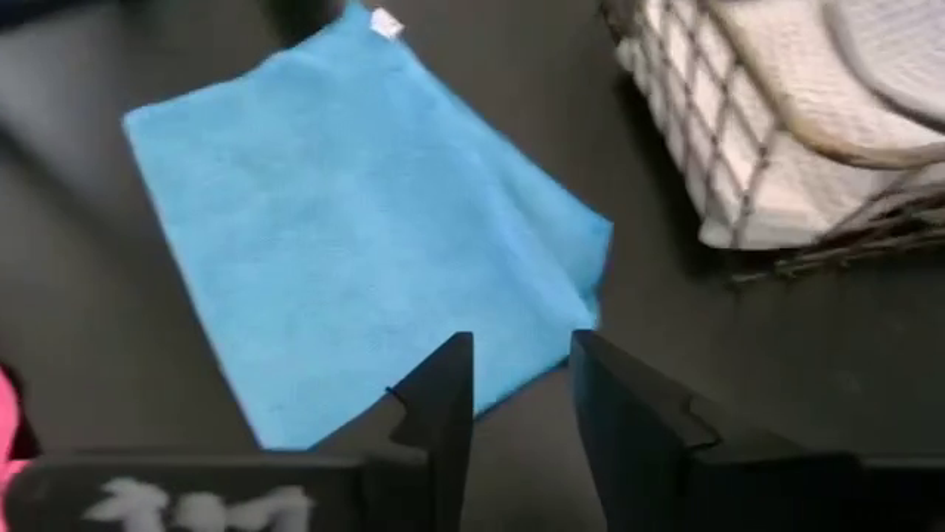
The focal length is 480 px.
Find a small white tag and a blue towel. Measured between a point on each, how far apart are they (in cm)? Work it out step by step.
Small white tag: at (386, 24), depth ~ 35.7 cm
Blue towel: at (372, 231), depth ~ 27.2 cm
Gap across the image ~ 16.2 cm
Depth gap = 35.7 - 27.2 = 8.5 cm
Total distance = sqrt(gap across the image**2 + depth gap**2) = sqrt(16.2**2 + 8.5**2) = 18.3 cm
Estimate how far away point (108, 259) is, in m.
0.289
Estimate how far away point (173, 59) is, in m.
0.379
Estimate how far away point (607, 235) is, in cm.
24.9
